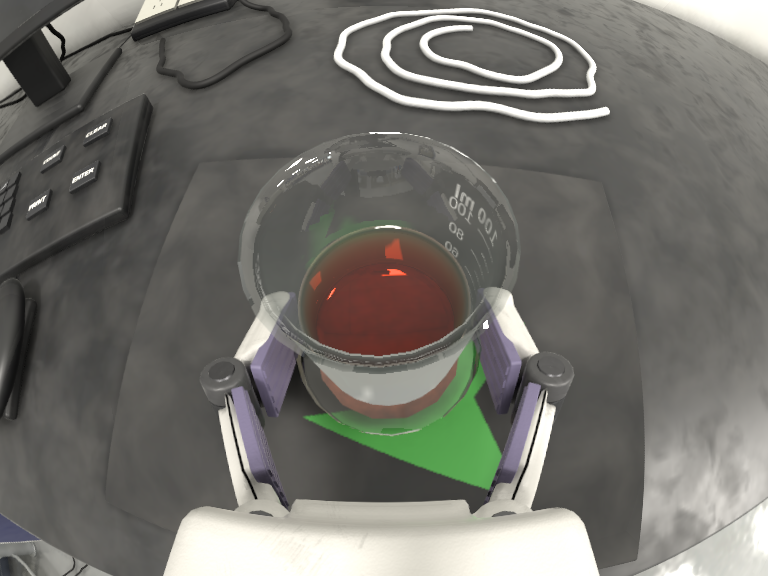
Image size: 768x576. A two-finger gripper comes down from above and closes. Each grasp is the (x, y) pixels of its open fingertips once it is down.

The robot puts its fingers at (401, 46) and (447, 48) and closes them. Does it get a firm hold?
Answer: Yes

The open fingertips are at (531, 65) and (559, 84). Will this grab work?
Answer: Yes

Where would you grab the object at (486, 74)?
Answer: [[409, 41], [440, 45]]

